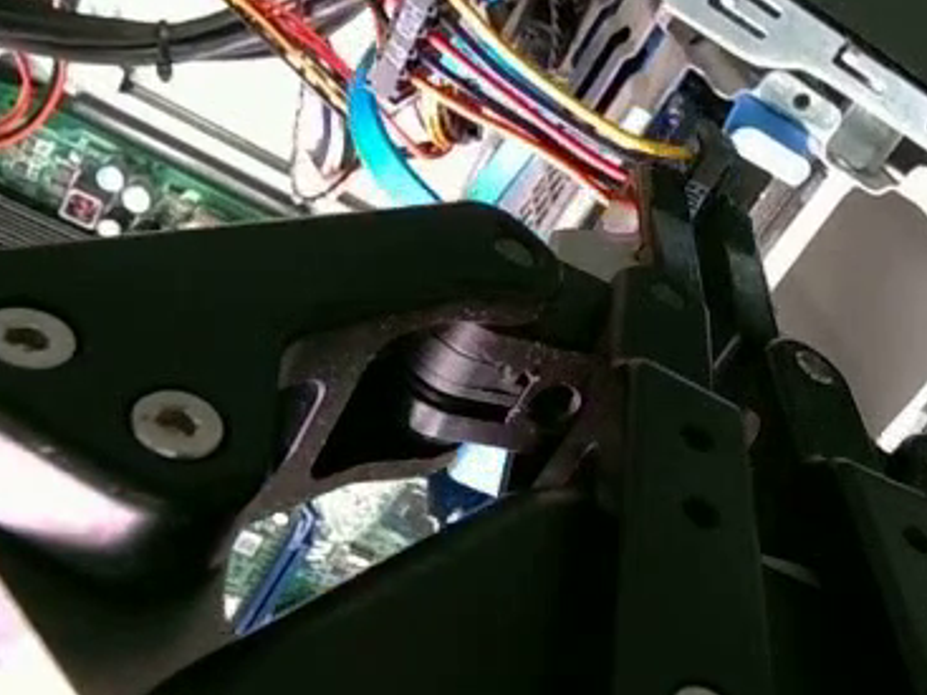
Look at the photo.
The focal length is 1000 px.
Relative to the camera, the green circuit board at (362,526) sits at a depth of 39.3 centimeters.
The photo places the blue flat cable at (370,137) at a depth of 17.7 centimeters.
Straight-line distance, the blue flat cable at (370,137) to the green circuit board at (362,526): 25.2 centimeters.
